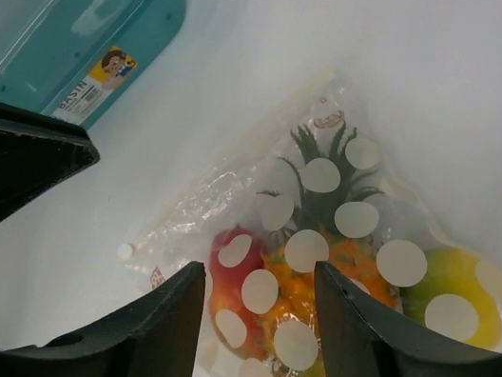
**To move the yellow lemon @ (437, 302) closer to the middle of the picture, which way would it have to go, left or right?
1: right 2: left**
2

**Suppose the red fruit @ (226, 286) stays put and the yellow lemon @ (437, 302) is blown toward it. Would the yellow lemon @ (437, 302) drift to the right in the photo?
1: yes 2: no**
2

